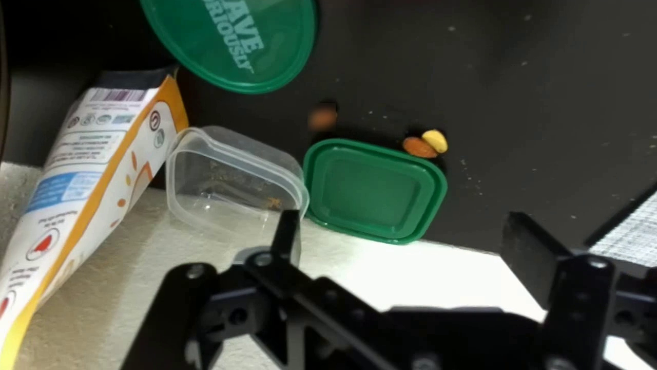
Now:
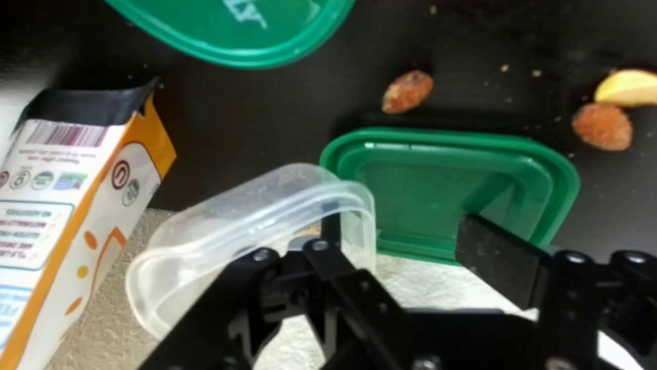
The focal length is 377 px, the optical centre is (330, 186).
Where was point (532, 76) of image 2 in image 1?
[382, 118]
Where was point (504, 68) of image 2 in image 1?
[370, 112]
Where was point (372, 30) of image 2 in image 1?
[309, 83]
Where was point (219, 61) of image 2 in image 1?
[221, 85]
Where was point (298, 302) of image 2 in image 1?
on the gripper
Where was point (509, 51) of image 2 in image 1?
[373, 104]
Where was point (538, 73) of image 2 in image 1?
[385, 117]
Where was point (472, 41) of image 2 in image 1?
[356, 97]
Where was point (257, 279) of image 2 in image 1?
on the gripper
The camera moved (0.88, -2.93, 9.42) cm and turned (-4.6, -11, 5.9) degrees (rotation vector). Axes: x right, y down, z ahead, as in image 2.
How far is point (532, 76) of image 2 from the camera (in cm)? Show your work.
Match in image 1: (382, 118)
Lens distortion: small
Corrected for the turn = (382, 118) rotated by (4.6, 11, -5.9) degrees = (451, 73)
Shift in x = 451 − 532 = -81 px
Pixels from centre = 451 − 330 = 121 px
Depth = (focal length × move right − pixels from centre × move ahead) / shift = (377 × 0.88 − 121 × 9.42) / (-81) = (331.76 − 1139.82) / (-81) = -808.06 / (-81) = 10.0 cm
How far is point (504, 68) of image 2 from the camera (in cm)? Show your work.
Match in image 1: (370, 112)
Lens distortion: small
Corrected for the turn = (370, 112) rotated by (4.6, 11, -5.9) degrees = (437, 69)
Shift in x = 437 − 504 = -67 px
Pixels from centre = 437 − 330 = 107 px
Depth = (focal length × move right − pixels from centre × move ahead) / shift = (377 × 0.88 − 107 × 9.42) / (-67) = (331.76 − 1007.94) / (-67) = -676.18 / (-67) = 10.1 cm
